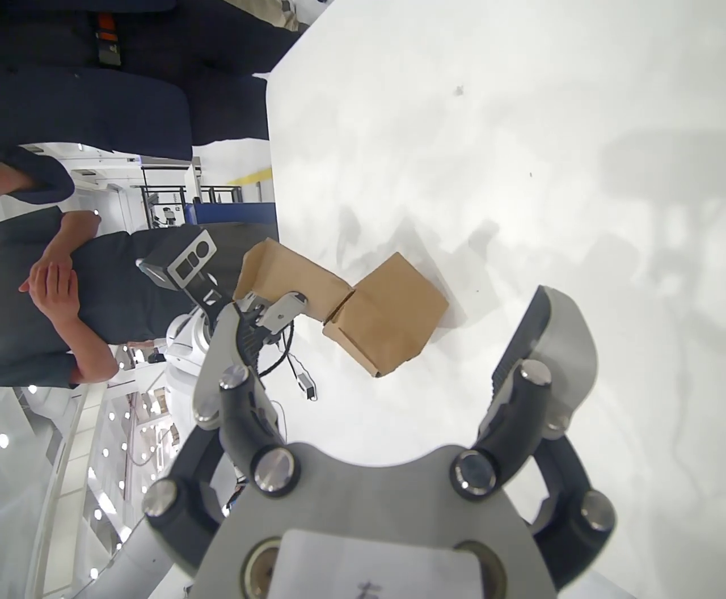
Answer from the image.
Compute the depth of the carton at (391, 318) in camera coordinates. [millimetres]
258
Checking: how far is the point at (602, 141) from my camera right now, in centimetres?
17.4
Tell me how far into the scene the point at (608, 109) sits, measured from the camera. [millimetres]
168
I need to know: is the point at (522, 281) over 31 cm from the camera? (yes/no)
No
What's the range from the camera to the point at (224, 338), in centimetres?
9.4
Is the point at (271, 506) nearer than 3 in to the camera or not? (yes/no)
Yes
